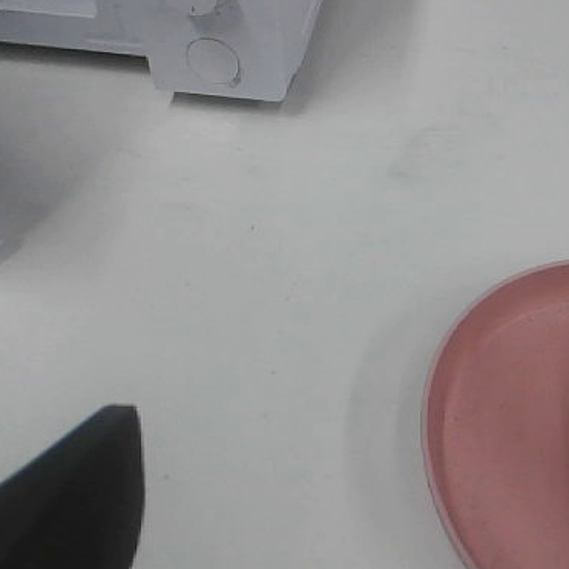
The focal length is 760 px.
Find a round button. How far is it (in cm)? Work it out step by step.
Location: (213, 62)
Edges: (189, 61), (238, 61)
Span in pixels = 238 - 189 = 49 px
Physical span ≈ 3.3 cm
Depth = focal length × physical span / span in pixels = 760 × 3.3 / 49 = 51.2 cm
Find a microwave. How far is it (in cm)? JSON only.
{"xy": [213, 0], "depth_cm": 45.2}
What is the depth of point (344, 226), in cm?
45.9
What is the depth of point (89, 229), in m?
0.460
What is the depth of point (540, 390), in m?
0.369
